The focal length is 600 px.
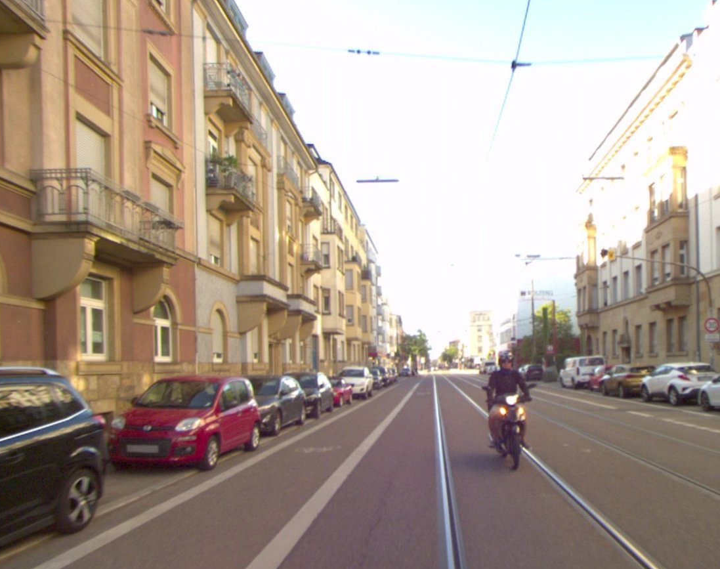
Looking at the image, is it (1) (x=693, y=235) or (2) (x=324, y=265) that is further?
(2) (x=324, y=265)

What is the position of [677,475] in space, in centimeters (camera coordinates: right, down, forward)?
(468, 279, 802)

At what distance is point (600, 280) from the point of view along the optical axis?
1698 inches

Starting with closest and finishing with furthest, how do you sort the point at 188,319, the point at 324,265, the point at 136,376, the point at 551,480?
1. the point at 551,480
2. the point at 136,376
3. the point at 188,319
4. the point at 324,265

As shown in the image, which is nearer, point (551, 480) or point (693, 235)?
point (551, 480)

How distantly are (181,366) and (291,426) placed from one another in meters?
4.76

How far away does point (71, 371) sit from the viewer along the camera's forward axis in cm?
1278

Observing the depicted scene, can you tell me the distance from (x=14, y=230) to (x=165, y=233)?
14.3 ft

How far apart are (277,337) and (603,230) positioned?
25678 millimetres

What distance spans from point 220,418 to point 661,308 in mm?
26890

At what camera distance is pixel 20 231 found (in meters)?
12.0

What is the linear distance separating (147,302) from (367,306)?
48.8m

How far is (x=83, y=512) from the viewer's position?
246 inches

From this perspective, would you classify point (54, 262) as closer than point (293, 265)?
Yes

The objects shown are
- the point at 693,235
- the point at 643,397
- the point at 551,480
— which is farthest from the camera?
the point at 693,235

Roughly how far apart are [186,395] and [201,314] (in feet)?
33.0

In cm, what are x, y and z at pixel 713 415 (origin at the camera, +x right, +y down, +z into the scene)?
(1107, 403, 1711)

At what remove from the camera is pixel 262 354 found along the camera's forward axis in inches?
1041

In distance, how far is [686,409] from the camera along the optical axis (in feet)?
65.2

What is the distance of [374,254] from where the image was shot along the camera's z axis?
7296 cm

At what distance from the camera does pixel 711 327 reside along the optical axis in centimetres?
2165

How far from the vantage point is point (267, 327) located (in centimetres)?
2697

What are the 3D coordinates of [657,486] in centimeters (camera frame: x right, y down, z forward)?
(404, 272, 739)
